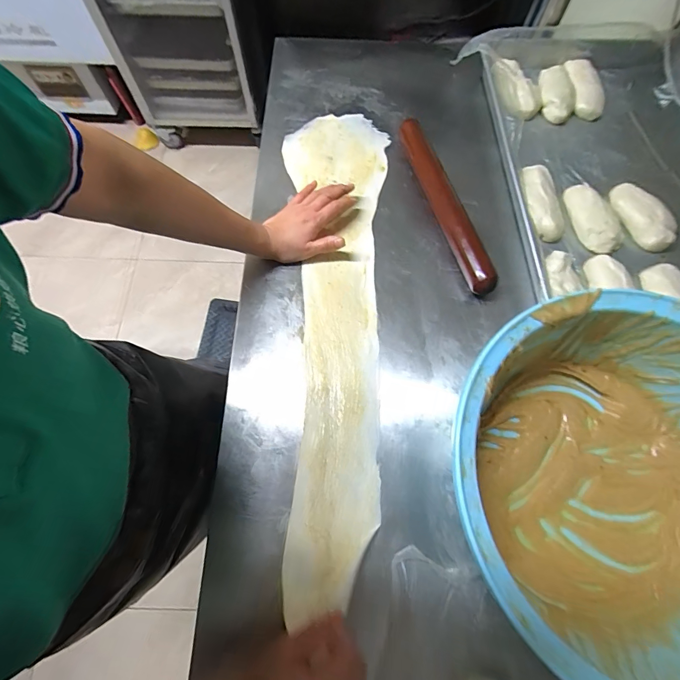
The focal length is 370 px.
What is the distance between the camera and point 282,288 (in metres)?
0.533

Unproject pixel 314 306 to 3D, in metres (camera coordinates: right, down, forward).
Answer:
(-0.036, -0.047, 0.521)

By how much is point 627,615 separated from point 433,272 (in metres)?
0.451

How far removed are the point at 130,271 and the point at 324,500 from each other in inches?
57.89

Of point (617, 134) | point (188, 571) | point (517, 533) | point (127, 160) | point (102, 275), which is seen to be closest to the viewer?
point (127, 160)

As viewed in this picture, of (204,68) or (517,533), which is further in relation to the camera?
(204,68)

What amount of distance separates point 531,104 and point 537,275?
1.121 ft

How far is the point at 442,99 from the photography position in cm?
77.8

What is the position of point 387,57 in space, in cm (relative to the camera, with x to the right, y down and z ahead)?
(9.5, -56.3, 73.2)

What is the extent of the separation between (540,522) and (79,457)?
0.461 metres

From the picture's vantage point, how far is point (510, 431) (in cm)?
45.8

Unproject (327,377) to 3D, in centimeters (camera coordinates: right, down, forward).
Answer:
(-1.7, 5.0, 48.7)

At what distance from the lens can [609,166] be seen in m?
0.616

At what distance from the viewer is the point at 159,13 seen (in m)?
1.369

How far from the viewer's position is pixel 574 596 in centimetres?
39.8

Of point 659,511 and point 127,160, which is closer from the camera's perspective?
point 127,160

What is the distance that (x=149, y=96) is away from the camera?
5.157ft

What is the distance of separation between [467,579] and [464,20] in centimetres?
168.3

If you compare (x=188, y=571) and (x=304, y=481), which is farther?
(x=188, y=571)

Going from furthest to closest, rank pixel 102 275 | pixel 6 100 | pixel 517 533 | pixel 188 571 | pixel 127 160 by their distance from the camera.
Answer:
pixel 102 275 → pixel 188 571 → pixel 517 533 → pixel 127 160 → pixel 6 100

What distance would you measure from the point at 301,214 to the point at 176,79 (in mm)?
1477

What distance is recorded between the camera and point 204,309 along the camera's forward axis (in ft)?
4.830

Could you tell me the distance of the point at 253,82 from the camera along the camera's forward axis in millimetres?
1520
